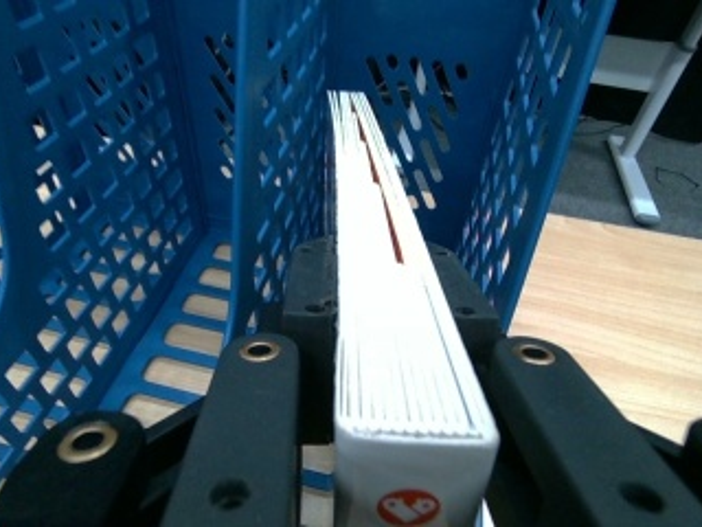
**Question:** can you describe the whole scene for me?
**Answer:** a white book with a small red logo on its spine sits between the jaws of a black gripper, reaching into a blue plastic rack with perforated sides. the rack stands on a light wood surface. in the background there's a grey floor and a white metal leg of some furniture.

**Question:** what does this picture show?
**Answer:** a black gripper has a thick white book between its jaws, in front of a blue plastic basket with holes in its sides.

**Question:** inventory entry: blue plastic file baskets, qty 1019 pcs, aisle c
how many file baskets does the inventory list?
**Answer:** the inventory lists 1019 pcs.

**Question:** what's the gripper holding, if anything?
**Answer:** a thick white book

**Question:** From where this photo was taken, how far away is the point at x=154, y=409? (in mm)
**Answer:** Seen from the camera, the point at x=154, y=409 lies at a depth of 233 millimeters.

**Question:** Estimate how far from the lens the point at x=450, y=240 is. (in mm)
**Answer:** Measured from the camera, the point at x=450, y=240 is 285 millimeters away.

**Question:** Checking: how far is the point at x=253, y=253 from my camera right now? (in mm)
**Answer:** In this image, the depth of the point at x=253, y=253 is roughly 155 millimeters.

